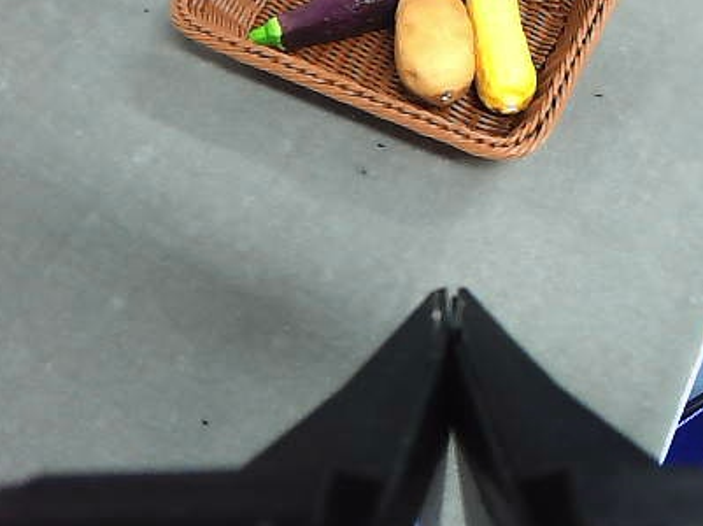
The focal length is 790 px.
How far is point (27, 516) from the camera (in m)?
0.053
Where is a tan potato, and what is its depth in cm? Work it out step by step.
Pixel: (433, 39)
Opposite edges: (395, 45), (474, 45)
Apparent span = 474 - 395 = 79 px
Real span ≈ 5.5 cm
Distance = focal length · real span / apparent span = 790 · 5.5 / 79 = 55.0 cm
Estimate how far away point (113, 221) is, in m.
0.564
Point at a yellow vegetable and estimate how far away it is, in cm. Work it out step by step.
Pixel: (504, 72)
Opposite edges: (476, 39), (523, 33)
Apparent span = √((523 - 476)² + (39 - 33)²) = 47 px
Real span ≈ 3.4 cm
Distance = focal length · real span / apparent span = 790 · 3.4 / 47 = 57.1 cm
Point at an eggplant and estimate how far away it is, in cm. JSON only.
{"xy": [356, 7], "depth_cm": 58.5}
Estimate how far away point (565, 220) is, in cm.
54.3
